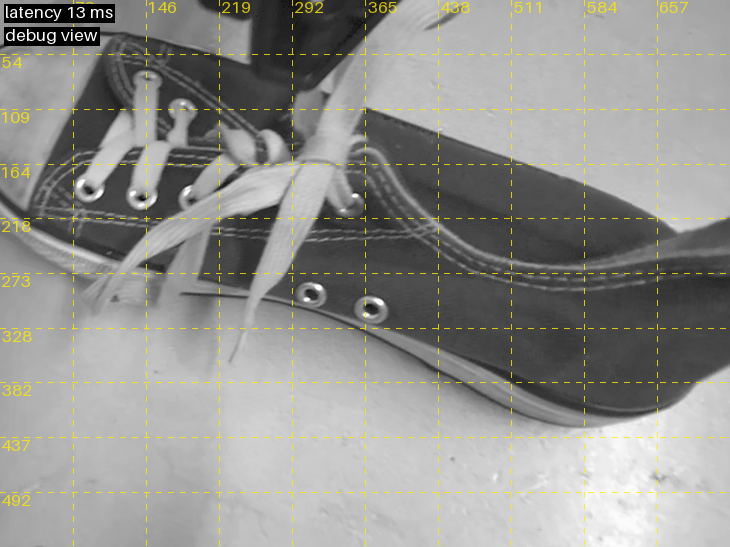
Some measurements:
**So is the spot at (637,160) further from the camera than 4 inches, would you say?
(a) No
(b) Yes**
b

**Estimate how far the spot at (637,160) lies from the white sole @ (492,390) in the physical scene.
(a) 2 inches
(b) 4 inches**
b

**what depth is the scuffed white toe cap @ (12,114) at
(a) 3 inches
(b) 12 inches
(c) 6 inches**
c

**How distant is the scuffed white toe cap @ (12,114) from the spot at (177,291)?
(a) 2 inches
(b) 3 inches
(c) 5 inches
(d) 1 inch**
b

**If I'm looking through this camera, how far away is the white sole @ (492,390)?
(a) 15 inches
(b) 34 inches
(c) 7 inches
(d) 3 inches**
c

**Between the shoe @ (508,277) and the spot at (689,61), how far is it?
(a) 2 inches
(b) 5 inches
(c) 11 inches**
b

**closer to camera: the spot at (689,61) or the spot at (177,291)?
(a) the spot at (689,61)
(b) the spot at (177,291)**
b

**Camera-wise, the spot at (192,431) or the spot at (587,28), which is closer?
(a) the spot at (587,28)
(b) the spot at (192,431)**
b

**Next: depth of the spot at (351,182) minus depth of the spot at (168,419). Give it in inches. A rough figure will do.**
-1 inch.

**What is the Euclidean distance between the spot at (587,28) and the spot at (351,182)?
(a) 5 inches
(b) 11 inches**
a

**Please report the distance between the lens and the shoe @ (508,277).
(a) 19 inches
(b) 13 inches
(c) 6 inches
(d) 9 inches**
c

